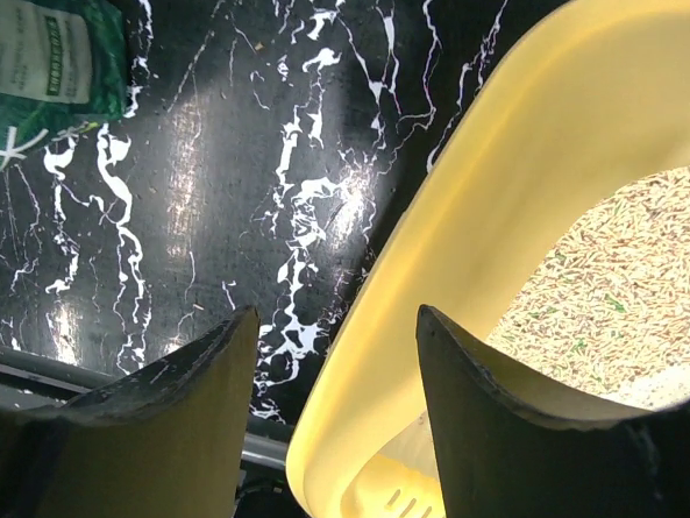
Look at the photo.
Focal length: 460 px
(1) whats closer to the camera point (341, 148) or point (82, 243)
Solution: point (341, 148)
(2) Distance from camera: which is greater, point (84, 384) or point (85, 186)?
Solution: point (84, 384)
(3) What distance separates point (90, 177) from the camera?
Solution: 31.3 centimetres
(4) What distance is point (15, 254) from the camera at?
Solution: 34.8 centimetres
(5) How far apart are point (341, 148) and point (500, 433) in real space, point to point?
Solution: 23.5 centimetres
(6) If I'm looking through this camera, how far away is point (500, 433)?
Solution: 7.3 centimetres
